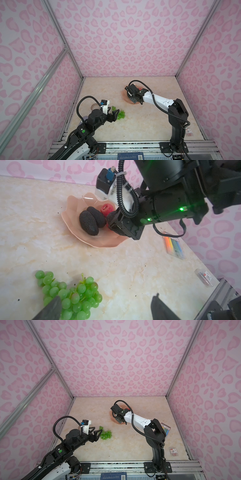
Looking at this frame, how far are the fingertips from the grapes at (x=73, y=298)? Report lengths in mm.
152 mm

